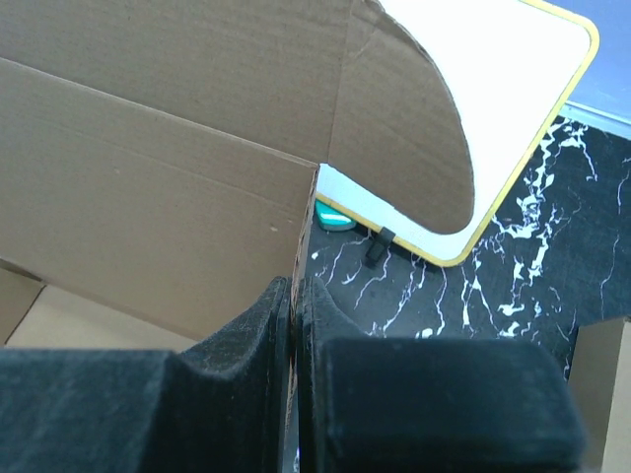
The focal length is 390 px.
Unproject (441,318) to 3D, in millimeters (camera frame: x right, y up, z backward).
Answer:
(111, -70, -344)

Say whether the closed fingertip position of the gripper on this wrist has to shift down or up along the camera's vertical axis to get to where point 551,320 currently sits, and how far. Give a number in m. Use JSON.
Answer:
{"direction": "down", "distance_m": 0.055}

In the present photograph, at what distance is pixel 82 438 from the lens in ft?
0.093

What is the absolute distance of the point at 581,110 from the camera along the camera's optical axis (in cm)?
41.7

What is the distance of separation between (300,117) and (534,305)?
308mm

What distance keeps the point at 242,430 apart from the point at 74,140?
18.8cm

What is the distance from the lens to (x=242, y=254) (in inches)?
8.29

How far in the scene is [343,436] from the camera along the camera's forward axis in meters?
0.029

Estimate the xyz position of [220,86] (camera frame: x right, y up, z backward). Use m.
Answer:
(-0.035, 0.056, -0.141)

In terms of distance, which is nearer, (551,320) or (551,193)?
(551,320)

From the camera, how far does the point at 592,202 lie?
380 mm

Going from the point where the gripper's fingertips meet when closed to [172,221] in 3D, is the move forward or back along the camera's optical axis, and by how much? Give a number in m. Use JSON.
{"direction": "forward", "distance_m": 0.064}

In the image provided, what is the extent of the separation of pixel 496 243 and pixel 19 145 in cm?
37.1

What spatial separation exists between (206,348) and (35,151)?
0.622 feet

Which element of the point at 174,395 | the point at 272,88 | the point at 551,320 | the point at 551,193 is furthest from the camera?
the point at 551,193

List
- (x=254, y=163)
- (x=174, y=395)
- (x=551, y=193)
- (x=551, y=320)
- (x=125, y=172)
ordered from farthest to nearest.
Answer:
(x=551, y=193), (x=551, y=320), (x=125, y=172), (x=254, y=163), (x=174, y=395)

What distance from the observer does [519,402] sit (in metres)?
0.030

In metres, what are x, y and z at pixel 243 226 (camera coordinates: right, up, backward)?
(-0.036, 0.007, -0.194)

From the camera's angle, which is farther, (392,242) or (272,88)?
(392,242)

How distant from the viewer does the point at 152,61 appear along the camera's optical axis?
144 mm

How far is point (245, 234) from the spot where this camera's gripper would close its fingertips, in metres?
0.058

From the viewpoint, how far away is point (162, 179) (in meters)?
0.190

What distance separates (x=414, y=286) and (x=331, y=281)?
0.076 m

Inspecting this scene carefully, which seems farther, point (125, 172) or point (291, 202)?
point (125, 172)

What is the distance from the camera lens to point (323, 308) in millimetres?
104

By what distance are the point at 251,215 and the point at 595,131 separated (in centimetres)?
41.0

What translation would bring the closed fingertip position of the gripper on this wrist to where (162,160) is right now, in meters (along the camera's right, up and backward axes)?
(-0.064, 0.054, -0.031)
